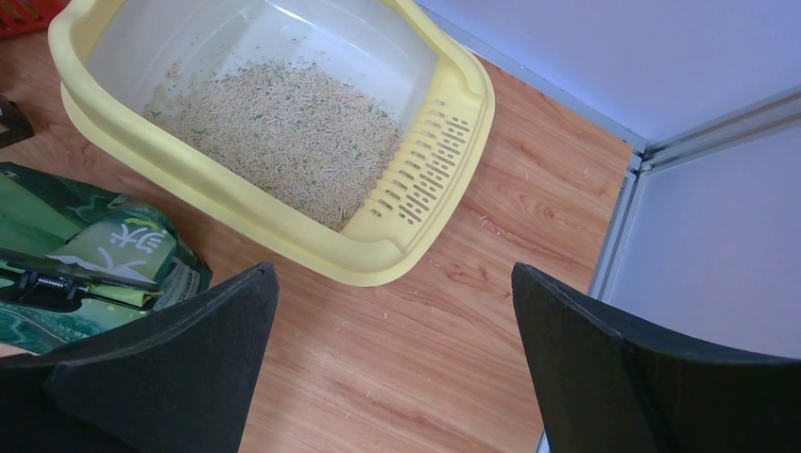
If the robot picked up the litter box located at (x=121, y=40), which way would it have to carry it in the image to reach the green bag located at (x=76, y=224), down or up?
Down.

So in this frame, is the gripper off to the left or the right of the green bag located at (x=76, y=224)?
Right.

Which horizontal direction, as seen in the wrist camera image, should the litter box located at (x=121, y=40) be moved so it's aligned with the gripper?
Right.

